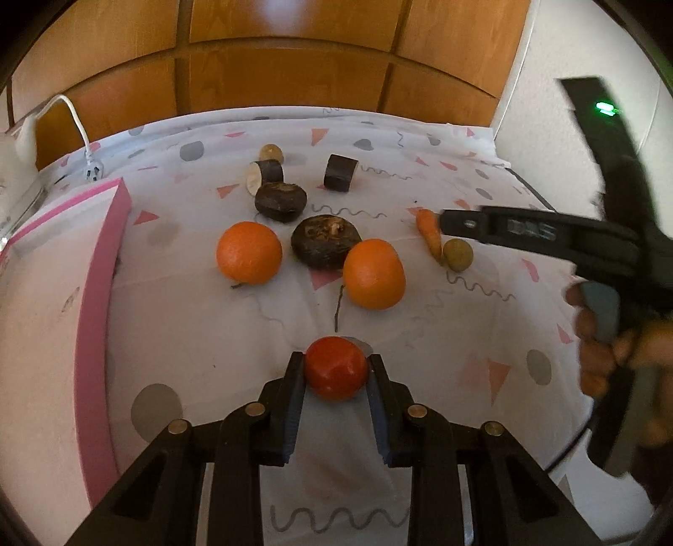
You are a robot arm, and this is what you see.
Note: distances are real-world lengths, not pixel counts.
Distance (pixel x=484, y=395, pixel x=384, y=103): 21.2 inches
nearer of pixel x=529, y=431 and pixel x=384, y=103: Pixel x=529, y=431
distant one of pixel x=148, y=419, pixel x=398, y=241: Pixel x=398, y=241
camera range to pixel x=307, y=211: 8.4 inches
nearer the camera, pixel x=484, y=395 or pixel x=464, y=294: Pixel x=484, y=395
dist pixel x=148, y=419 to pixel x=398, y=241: 8.3 inches
